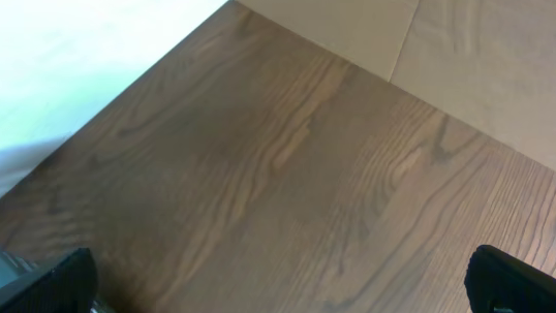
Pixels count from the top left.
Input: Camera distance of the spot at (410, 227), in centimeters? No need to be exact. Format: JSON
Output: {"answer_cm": 52}
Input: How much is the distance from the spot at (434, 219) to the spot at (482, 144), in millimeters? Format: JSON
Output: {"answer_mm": 170}
